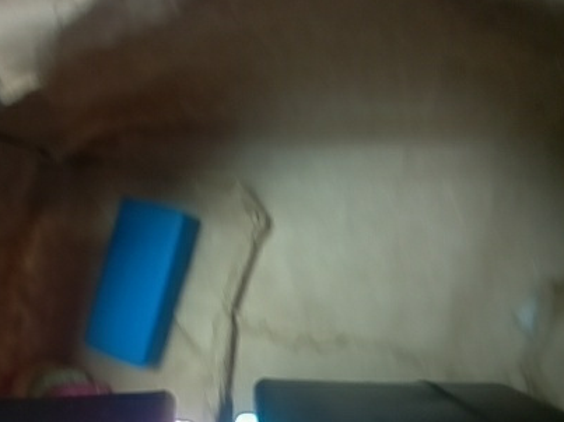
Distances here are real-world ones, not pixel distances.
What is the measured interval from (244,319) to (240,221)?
1.57 inches

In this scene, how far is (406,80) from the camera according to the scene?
171 mm

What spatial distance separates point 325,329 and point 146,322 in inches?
2.80

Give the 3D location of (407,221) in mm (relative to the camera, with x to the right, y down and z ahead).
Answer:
(46, 4, 178)

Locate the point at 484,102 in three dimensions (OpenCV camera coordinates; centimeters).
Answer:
(7.0, -3.7, 17.3)

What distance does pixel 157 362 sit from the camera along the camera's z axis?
0.18 m

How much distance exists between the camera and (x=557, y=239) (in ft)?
0.55

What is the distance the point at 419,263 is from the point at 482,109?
0.06 meters

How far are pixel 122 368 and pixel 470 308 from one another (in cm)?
13.9

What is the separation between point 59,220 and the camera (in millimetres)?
199

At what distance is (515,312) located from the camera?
6.52 inches

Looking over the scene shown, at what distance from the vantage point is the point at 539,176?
0.567 ft

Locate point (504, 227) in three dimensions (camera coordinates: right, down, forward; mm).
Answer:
(77, 6, 172)

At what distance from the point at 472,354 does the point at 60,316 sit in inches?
6.56

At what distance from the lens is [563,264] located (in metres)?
0.17

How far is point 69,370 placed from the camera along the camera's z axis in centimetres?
18.8

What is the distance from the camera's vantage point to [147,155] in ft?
0.66

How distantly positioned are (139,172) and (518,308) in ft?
0.51
